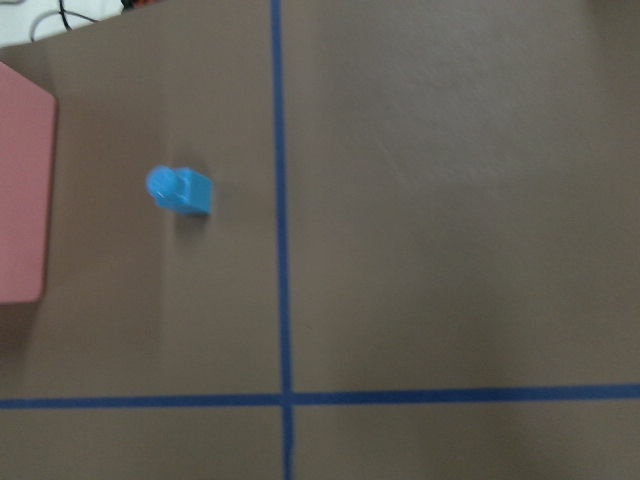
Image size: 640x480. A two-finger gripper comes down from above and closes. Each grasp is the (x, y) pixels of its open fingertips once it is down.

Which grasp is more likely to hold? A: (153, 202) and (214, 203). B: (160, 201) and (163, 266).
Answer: A

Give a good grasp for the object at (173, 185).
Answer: [[179, 219], [188, 165]]

